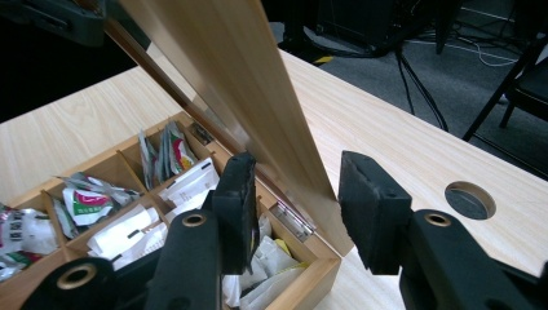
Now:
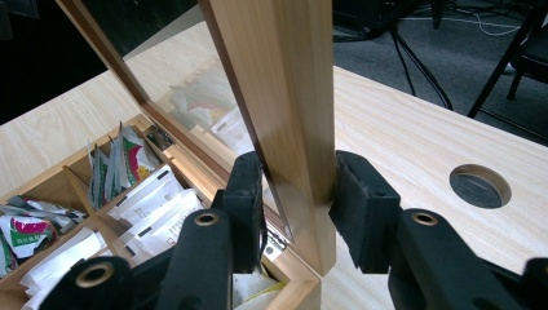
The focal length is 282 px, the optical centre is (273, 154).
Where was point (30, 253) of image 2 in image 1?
[90, 222]
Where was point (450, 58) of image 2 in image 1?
[449, 83]
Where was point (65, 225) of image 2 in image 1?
[123, 200]
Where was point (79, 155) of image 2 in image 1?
[131, 142]
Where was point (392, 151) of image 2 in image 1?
[397, 164]
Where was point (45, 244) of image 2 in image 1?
[108, 214]
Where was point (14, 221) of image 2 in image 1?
[77, 194]
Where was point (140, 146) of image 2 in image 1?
[181, 139]
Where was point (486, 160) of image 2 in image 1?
[477, 179]
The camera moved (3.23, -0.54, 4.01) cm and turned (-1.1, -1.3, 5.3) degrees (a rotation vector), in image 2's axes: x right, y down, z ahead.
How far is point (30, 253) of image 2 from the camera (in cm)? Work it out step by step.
Match in image 1: (90, 222)
Lens distortion: small
With the camera's turn undone = (90, 222) rotated by (1.1, 1.3, -5.3) degrees = (106, 231)
Shift in x = 106 - 30 = 76 px
Pixels from centre = 106 - 273 = -167 px
Depth = (focal length × move right - pixels from centre × move ahead) / shift = (282 × 3.23 - (-167) × 4.01) / 76 = (910.86 - (-669.67)) / 76 = 1580.53 / 76 = 20.8 cm
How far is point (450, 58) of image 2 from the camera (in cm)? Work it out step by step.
Match in image 1: (449, 83)
Lens distortion: small
With the camera's turn undone = (449, 83) rotated by (1.1, 1.3, -5.3) degrees = (451, 60)
Shift in y = 60 - 58 = 2 px, too small to triangulate
Depth by eye ≈ 140.5 cm
